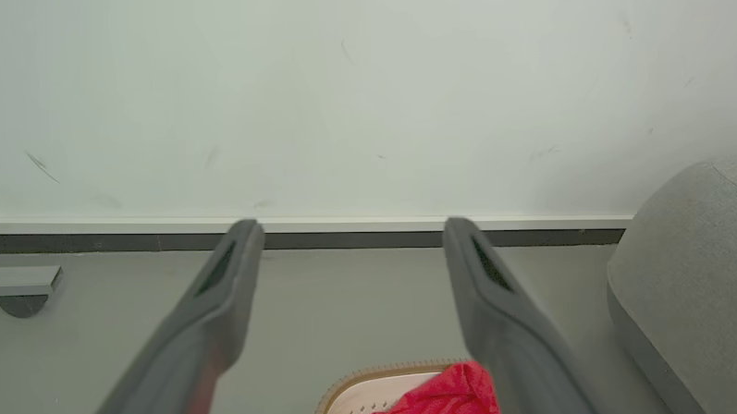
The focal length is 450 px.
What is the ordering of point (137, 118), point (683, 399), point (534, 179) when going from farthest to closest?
point (534, 179)
point (137, 118)
point (683, 399)

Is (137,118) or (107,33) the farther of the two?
(137,118)

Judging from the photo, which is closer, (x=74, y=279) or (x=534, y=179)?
(x=74, y=279)

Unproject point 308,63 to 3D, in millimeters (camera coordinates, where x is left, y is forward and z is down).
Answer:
(88, 656, -212)

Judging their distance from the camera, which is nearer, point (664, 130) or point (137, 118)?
point (137, 118)

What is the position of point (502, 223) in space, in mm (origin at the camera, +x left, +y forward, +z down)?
(-255, 878, 31)

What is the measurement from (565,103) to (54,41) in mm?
778

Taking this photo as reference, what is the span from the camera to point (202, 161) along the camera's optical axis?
719 mm

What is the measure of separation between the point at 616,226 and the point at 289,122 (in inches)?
26.86

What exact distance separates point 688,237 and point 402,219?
0.431 metres

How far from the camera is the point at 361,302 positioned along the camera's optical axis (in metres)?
0.756

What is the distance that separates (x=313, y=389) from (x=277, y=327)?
0.121 metres

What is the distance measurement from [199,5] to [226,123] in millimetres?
175

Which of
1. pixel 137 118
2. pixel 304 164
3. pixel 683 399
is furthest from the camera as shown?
pixel 304 164

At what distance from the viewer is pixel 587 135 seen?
31.70 inches

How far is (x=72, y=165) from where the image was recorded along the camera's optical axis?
687mm

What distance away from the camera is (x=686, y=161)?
0.871m

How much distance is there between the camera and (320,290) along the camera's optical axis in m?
0.768

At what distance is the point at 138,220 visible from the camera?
29.76 inches

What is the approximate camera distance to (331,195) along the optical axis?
0.797 metres

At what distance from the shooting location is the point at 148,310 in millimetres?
693

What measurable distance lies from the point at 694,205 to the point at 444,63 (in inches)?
14.81

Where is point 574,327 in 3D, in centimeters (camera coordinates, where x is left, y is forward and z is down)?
(-33.6, 75.8, 19.7)
